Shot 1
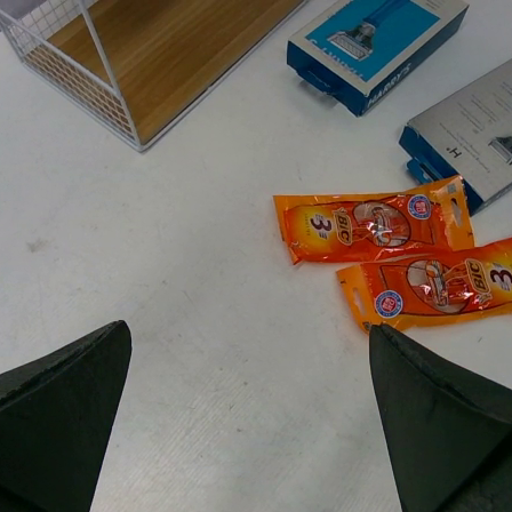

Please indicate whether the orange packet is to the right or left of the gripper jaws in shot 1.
right
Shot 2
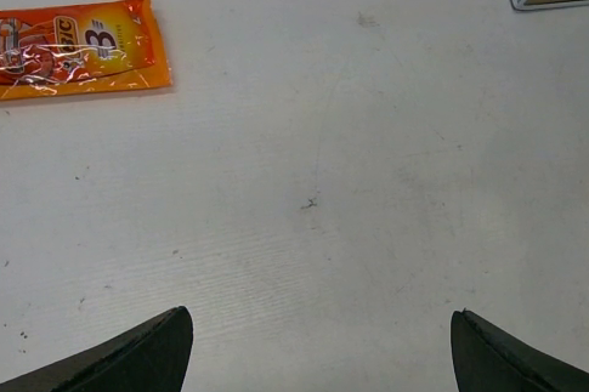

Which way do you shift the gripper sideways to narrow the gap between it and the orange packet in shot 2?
left
